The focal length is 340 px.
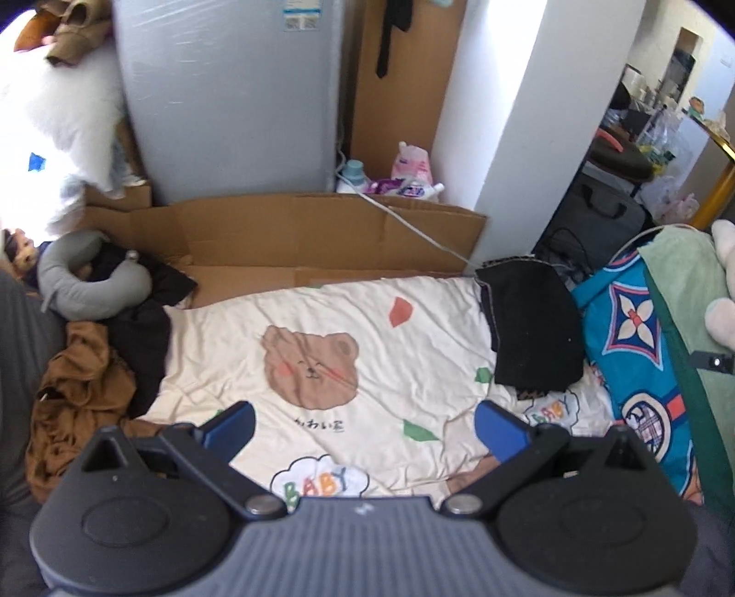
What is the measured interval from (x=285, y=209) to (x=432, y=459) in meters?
0.582

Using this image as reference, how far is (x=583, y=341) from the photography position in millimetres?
721

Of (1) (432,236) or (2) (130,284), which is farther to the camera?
(1) (432,236)

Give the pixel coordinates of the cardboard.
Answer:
(299, 229)

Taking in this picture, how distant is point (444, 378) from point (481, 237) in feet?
1.191

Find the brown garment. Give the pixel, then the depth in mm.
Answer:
[77, 394], 440 mm

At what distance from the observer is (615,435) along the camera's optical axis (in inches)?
2.87

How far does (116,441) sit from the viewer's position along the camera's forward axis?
0.234 feet

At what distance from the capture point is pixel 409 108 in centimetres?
79.1

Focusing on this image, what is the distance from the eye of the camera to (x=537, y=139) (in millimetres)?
557

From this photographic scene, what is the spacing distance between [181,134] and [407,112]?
1.927 feet

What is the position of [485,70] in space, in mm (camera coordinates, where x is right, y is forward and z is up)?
(256, 547, 535)

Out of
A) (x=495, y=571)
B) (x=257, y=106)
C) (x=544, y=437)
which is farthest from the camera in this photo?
(x=257, y=106)

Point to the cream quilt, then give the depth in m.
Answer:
(367, 331), 0.731 m

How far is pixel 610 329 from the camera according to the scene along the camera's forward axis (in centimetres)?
64.6

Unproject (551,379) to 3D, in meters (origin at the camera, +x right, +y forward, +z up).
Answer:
(0.391, 0.635, -0.124)

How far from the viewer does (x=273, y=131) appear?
0.574 metres

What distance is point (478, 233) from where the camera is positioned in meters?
0.773

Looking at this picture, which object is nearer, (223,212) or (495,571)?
(495,571)

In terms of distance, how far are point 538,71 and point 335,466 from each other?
2.622 ft
